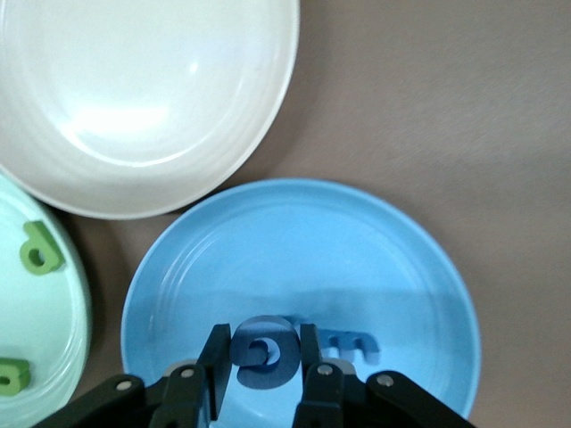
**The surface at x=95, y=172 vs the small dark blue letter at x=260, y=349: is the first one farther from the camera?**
yes

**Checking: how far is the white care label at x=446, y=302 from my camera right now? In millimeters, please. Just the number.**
not visible

